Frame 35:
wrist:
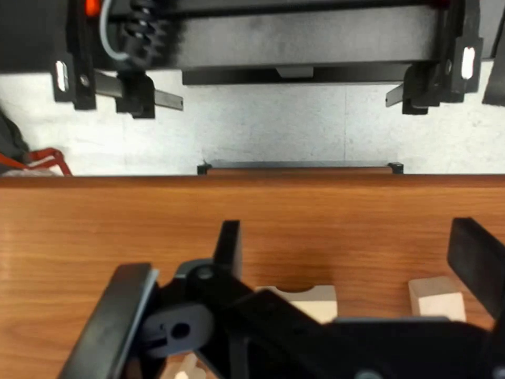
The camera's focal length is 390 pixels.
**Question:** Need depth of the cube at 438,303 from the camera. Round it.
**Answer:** roughly 26 centimeters

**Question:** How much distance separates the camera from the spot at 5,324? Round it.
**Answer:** roughly 35 centimeters

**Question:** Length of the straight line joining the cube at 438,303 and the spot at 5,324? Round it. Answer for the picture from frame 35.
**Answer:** roughly 36 centimeters

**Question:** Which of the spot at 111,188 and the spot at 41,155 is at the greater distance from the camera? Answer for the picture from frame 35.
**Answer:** the spot at 41,155

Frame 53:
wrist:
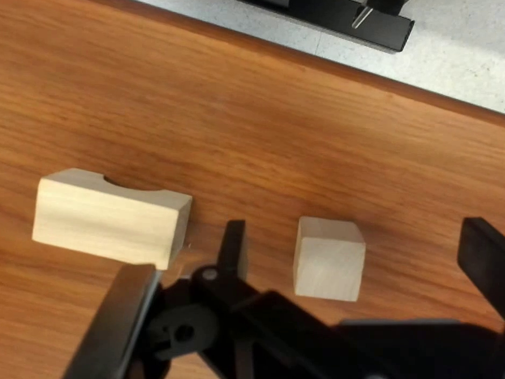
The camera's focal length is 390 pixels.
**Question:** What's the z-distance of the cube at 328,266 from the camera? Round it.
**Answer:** roughly 18 centimeters

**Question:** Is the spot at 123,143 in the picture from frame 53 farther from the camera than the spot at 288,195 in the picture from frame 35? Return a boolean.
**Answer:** false

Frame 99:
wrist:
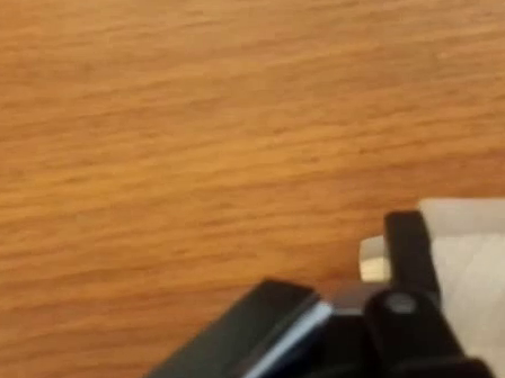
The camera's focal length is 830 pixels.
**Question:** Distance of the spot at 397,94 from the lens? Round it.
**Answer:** roughly 21 centimeters

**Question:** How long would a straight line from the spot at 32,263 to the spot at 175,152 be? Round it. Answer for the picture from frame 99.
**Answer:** roughly 5 centimeters

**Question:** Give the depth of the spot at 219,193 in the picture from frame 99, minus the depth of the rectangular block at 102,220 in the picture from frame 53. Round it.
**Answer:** 3 centimeters

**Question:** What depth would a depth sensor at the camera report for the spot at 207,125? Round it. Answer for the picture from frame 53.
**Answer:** roughly 20 centimeters

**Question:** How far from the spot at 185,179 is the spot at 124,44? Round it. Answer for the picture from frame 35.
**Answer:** roughly 11 centimeters

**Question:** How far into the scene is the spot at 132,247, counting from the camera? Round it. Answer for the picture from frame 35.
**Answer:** roughly 32 centimeters

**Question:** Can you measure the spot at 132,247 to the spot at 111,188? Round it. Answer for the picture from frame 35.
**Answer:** roughly 5 centimeters

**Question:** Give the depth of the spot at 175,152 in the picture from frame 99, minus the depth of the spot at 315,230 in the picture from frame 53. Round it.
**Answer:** 4 centimeters

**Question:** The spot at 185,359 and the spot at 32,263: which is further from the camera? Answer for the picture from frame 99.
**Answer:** the spot at 32,263

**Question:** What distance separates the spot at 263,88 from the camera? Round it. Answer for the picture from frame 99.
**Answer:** roughly 22 centimeters

